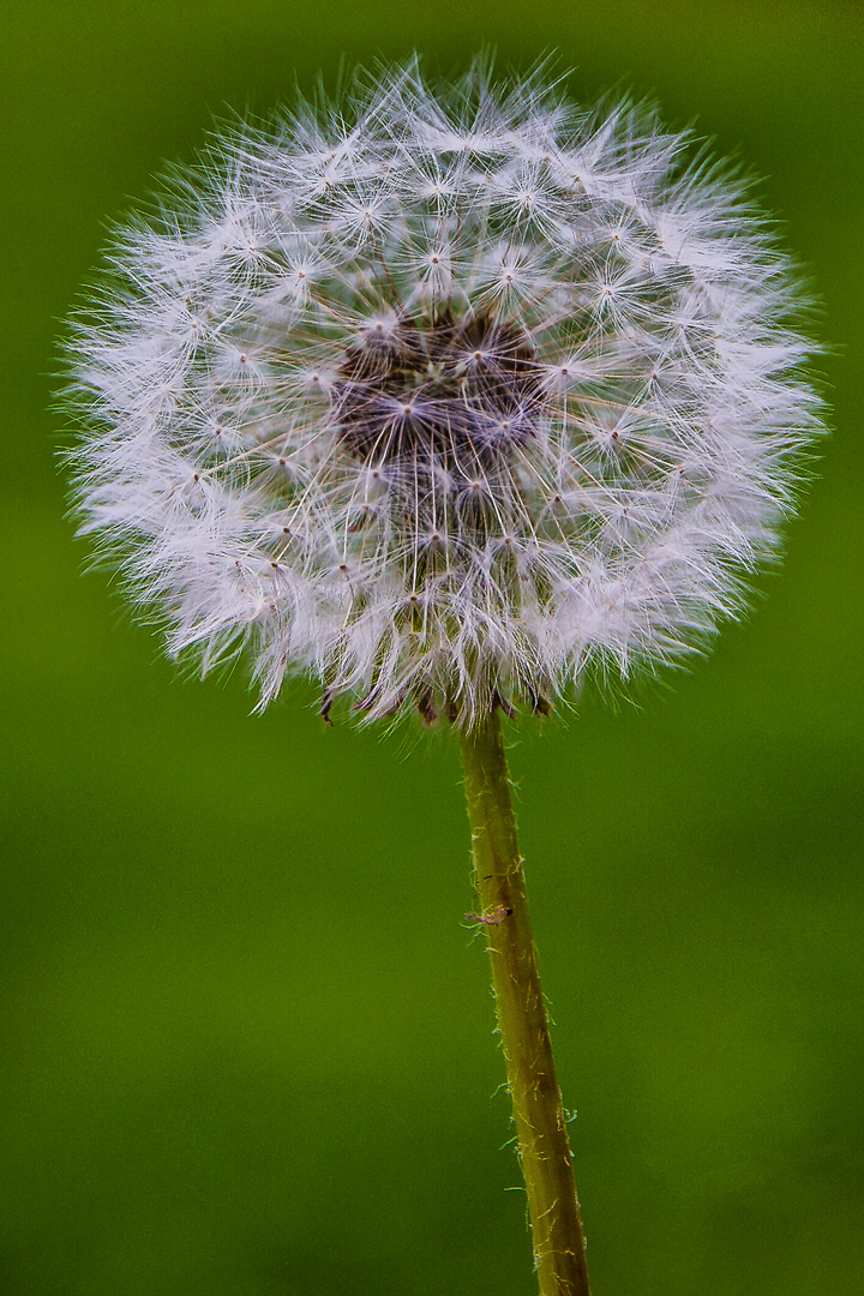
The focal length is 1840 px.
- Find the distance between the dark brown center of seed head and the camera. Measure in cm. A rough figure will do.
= 11
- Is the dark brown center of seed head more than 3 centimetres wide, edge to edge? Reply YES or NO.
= NO
